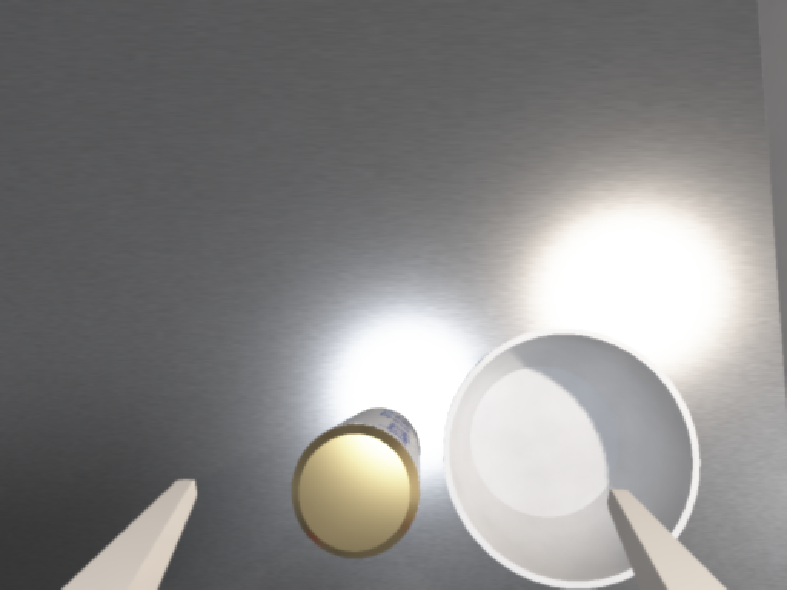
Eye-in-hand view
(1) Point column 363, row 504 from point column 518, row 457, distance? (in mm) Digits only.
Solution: 156
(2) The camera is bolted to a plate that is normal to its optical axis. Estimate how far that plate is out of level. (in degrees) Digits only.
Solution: 9
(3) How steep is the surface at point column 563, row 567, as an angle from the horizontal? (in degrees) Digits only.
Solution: 85
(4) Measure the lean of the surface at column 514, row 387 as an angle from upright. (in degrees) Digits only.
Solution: 90
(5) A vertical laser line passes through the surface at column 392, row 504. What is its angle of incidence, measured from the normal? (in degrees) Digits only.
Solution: 0
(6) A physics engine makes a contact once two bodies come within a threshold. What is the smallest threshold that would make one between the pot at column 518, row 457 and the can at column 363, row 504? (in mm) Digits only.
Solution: 12
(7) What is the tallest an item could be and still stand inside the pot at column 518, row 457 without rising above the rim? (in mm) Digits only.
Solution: 60
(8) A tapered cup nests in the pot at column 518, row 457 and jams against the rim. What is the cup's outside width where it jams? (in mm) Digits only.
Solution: 126
